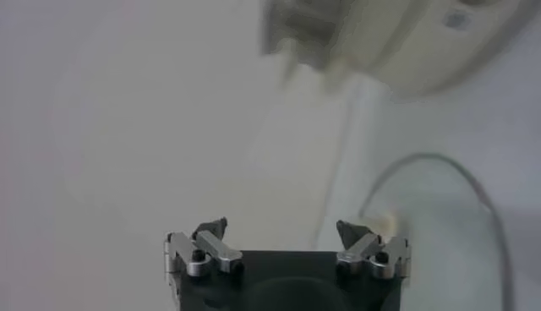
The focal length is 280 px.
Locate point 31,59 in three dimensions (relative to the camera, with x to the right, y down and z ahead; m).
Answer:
(-0.490, -0.206, 0.567)

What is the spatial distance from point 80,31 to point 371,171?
2.072 ft

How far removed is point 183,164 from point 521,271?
0.56 m

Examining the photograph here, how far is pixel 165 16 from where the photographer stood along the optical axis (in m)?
0.59

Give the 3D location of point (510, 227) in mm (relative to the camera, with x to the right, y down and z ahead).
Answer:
(174, 49, 201)

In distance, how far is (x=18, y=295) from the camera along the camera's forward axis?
59.7 centimetres

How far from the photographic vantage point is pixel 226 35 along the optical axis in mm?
600

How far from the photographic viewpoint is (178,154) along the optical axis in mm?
611

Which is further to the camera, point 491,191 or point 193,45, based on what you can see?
point 193,45

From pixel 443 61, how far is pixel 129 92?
1.867 feet

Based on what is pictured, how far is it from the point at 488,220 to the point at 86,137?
0.68 meters

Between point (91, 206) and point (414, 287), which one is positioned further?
point (91, 206)

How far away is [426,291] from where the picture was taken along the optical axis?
0.27 m

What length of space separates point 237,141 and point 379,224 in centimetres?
35.6

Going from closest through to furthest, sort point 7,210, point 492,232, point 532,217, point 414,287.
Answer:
1. point 532,217
2. point 492,232
3. point 414,287
4. point 7,210

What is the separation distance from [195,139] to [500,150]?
526mm

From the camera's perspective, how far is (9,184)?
22.84 inches

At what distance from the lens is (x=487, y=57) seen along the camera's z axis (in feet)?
0.79

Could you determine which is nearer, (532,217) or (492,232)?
(532,217)

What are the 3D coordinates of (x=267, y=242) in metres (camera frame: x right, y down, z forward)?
(-0.007, 0.186, 0.632)

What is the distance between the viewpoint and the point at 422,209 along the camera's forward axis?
0.29m

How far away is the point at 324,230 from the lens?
1.817ft

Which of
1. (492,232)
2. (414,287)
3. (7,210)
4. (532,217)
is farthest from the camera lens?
(7,210)
